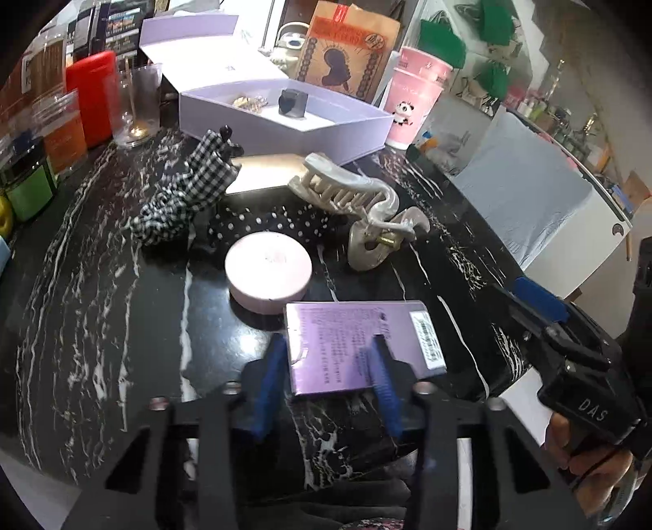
Can you tell how far the purple box located at <359, 343> is from the camera?
A) 2 inches B) 8 inches C) 5 inches D) 3 inches
C
is the spot at <308, 313> more distant from the lens than the spot at <456, 87>
A) No B) Yes
A
What distance separates the spot at <322, 413> from the camera?
A) 7 inches B) 12 inches C) 5 inches D) 20 inches
C
Find the distance between the pink round tin located at <268, 277> and the purple box located at <359, 343>.
A) 2 inches B) 4 inches
A
From the camera, how far is the pink round tin located at <268, 277>?
A) 8 inches B) 5 inches C) 22 inches D) 14 inches
B
Say how far the spot at <401, 460> is from the spot at <458, 165>.
A) 61 inches B) 42 inches C) 88 inches D) 127 inches
C
Estimate the camera's range to the spot at <401, 460>.
A) 7 inches B) 4 inches C) 12 inches
B
distance the spot at <322, 413> and the spot at <126, 382>
A) 20 inches B) 4 inches C) 44 inches D) 9 inches
B
